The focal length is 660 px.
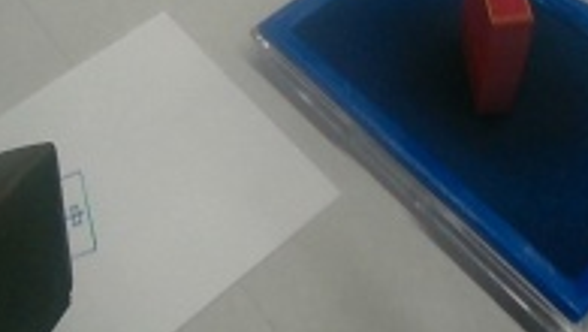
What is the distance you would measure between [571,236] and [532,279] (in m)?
0.016

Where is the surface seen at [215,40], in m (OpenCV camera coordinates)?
(-0.028, -0.046, 0.239)

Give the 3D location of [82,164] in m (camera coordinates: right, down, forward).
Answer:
(-0.070, -0.001, 0.223)

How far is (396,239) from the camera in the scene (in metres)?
0.194

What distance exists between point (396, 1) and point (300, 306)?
104 millimetres

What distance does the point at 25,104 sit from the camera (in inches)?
9.38

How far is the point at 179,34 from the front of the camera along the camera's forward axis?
0.797 feet

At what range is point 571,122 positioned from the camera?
186 mm

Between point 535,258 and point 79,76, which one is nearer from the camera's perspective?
point 535,258

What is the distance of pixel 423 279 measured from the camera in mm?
188

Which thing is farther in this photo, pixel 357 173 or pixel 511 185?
pixel 357 173

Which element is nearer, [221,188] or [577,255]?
[577,255]

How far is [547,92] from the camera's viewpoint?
0.630 ft

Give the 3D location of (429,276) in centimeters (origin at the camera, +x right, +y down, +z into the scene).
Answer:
(3.9, 3.1, 18.8)

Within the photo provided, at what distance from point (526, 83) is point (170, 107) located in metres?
0.118

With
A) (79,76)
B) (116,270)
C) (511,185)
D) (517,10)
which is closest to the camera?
(517,10)

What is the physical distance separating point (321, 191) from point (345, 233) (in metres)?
0.016

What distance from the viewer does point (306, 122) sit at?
217mm

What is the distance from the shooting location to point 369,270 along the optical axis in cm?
19.1

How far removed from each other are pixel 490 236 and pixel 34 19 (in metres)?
0.191

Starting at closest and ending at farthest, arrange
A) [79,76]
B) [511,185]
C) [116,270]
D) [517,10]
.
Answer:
1. [517,10]
2. [511,185]
3. [116,270]
4. [79,76]

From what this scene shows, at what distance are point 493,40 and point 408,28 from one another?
0.179 feet

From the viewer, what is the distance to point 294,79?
21.7 cm
